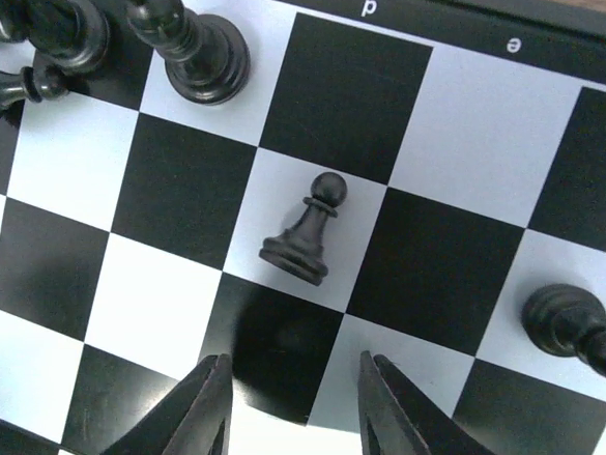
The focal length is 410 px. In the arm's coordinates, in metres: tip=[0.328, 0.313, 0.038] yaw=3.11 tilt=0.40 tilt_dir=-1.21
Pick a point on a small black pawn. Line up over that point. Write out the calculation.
Small black pawn: pixel (565, 318)
Going straight down, the gripper lands at: (298, 370)
Offset right in the image ≈ 0.055 m
Offset up in the image ≈ 0.018 m
Image right, in the arm's axes = (cos(yaw), sin(yaw)) = (cos(3.11), sin(3.11)) = (-1.000, 0.032)
Image up, in the arm's axes = (-sin(yaw), cos(yaw)) = (-0.032, -1.000)
Move = offset right × image right + offset up × image up = 0.055 × (-1.000, 0.032) + 0.018 × (-0.032, -1.000) = (-0.056, -0.016) m
Goal = tip + move = (0.328, 0.313) + (-0.056, -0.016) = (0.272, 0.297) m
Distance to move = √((-0.056)² + (-0.016)²) = 0.058 m
Lined up to begin with (within 0.02 m)? 0.058 ≥ 0.02, so no
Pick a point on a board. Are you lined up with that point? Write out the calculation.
Board: pixel (120, 202)
Going straight down, the gripper lands at: (298, 370)
Offset right in the image ≈ -0.045 m
Offset up in the image ≈ 0.042 m
Image right, in the arm's axes = (cos(yaw), sin(yaw)) = (cos(3.11), sin(3.11)) = (-1.000, 0.032)
Image up, in the arm's axes = (-sin(yaw), cos(yaw)) = (-0.032, -1.000)
Move = offset right × image right + offset up × image up = -0.045 × (-1.000, 0.032) + 0.042 × (-0.032, -1.000) = (0.044, -0.043) m
Goal = tip + move = (0.328, 0.313) + (0.044, -0.043) = (0.372, 0.270) m
Distance to move = √(0.044² + (-0.043)²) = 0.062 m
Lined up (within 0.02 m)? 0.062 ≥ 0.02, so no
